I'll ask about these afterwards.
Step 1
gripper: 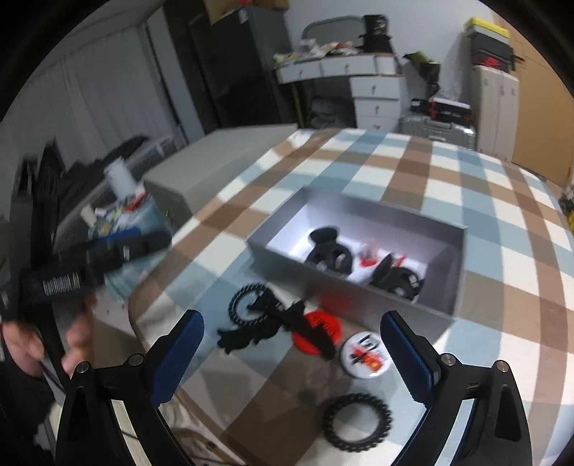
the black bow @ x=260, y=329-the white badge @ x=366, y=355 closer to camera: The white badge
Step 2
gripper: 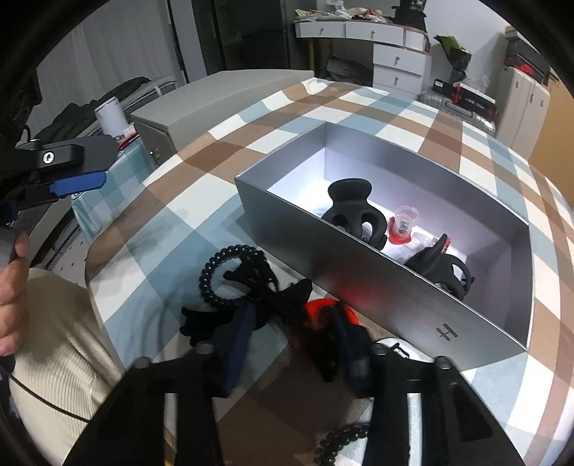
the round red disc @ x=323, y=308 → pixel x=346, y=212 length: 6.4 cm
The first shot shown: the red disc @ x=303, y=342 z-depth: 17.6 cm
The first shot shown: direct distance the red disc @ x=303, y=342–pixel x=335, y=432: 8.3 cm
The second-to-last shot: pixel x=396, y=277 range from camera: 17.3 cm
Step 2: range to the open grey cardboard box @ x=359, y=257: 9.4 cm
